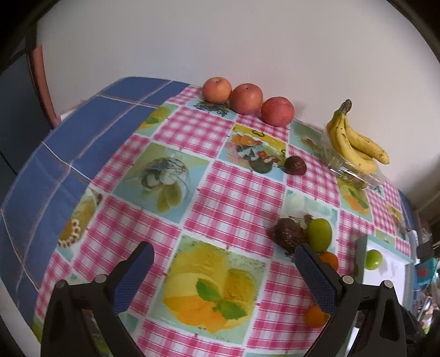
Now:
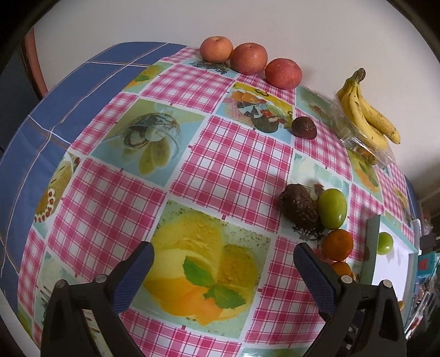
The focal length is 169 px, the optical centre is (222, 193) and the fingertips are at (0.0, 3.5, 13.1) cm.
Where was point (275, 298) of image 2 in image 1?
[271, 310]
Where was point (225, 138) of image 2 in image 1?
[227, 181]
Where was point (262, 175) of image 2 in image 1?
[258, 211]
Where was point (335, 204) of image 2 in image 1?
[321, 232]
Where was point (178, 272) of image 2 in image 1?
[192, 290]
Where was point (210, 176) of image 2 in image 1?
[215, 215]
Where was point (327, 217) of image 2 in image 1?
[314, 243]
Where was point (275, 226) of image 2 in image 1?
[270, 252]
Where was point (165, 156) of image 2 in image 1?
[178, 198]
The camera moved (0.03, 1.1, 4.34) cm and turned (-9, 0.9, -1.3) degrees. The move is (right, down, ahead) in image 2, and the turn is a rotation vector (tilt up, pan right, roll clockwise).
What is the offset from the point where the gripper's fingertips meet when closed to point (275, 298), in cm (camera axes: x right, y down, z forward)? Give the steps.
Same point in image 1: (271, 310)
Lens distortion: too large to triangulate
Depth by eye ~ 14.3 cm
Right of the camera ~ 5.4 cm
Down from the camera ~ 10.8 cm
Offset = (right, down, depth) - fingertips = (5.4, 10.8, 14.3) - (0.0, 3.5, 13.1) = (5.4, 7.3, 1.2) cm
Between the fingers? no
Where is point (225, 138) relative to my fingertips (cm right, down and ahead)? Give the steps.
Same point in image 1: (227, 181)
Lens distortion: too large to triangulate
Depth by eye ~ 20.0 cm
Right of the camera ~ 0.4 cm
Down from the camera ~ -6.7 cm
Offset = (right, down, depth) - fingertips = (0.4, -6.7, 20.0) - (0.0, 3.5, 13.1) = (0.4, -10.2, 6.9) cm
Between the fingers? no
